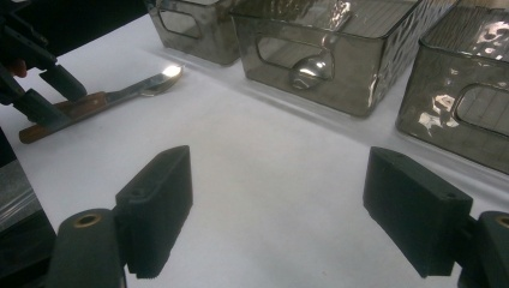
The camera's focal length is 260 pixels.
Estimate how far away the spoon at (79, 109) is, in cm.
29.3
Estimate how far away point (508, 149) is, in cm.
16.3
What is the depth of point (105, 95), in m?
0.317
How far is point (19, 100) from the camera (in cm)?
23.7
